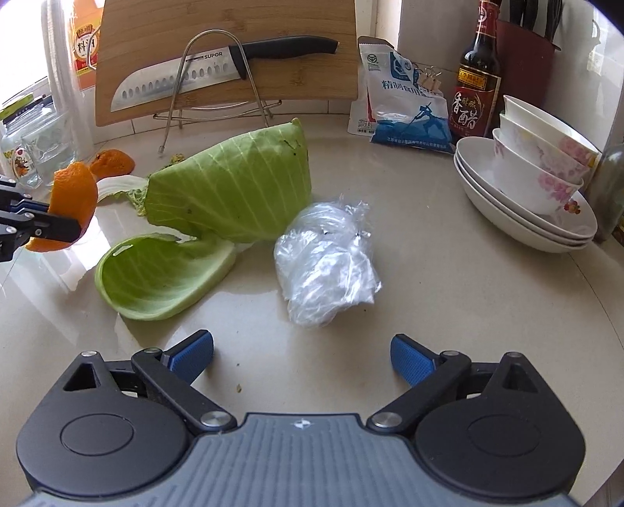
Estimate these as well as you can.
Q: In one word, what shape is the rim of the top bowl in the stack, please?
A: Round
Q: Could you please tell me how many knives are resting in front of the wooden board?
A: There is one knife in front of the wooden board.
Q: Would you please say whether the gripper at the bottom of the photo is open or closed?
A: The gripper is open.
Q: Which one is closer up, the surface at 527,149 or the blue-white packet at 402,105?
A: The surface at 527,149.
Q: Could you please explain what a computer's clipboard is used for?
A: It temporarily holds copied or cut content so that it can be pasted elsewhere.
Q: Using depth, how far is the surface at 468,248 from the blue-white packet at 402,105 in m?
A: 0.217 metres.
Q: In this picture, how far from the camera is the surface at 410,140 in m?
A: 0.330 metres.
